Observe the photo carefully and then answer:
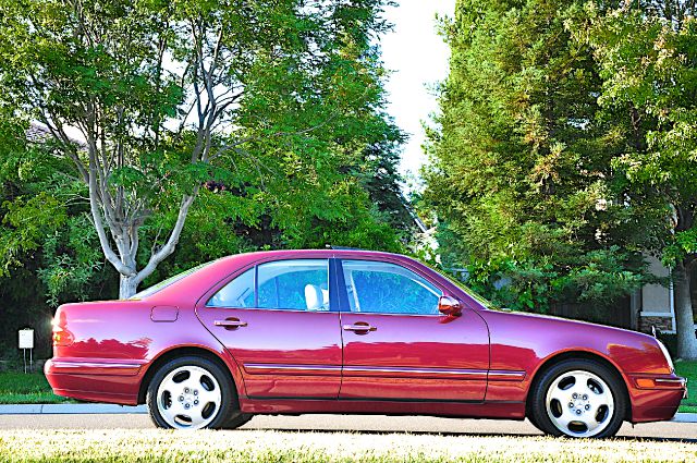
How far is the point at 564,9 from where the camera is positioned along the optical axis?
24.3m

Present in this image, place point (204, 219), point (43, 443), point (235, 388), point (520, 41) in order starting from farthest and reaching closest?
point (520, 41) > point (204, 219) > point (235, 388) > point (43, 443)

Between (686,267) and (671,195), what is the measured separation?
7.51ft

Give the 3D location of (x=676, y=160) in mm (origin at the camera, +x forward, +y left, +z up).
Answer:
(21547, -7073, 1525)

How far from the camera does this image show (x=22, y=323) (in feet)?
74.5

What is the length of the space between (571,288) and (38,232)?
1226cm

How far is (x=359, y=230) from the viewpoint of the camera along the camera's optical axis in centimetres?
2123

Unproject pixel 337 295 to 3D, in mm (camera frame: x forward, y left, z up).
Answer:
(8508, 97, -547)

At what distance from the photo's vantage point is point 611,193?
23.4m

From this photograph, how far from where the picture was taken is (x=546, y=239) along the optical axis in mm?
23359

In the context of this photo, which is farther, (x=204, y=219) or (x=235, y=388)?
(x=204, y=219)

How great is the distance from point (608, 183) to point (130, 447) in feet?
63.1

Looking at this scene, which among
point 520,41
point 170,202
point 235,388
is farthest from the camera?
point 520,41

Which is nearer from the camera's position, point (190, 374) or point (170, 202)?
point (190, 374)

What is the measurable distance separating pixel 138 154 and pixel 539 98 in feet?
36.1

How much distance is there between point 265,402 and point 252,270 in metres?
1.14

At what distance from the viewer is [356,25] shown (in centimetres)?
1764

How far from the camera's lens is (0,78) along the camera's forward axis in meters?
16.2

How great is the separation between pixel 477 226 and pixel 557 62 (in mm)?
4432

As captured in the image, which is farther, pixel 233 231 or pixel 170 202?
pixel 233 231

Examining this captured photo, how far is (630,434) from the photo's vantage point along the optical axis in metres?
10.6

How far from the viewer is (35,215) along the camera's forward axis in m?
17.9

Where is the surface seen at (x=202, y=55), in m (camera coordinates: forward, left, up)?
(17.17, 2.51, 3.03)
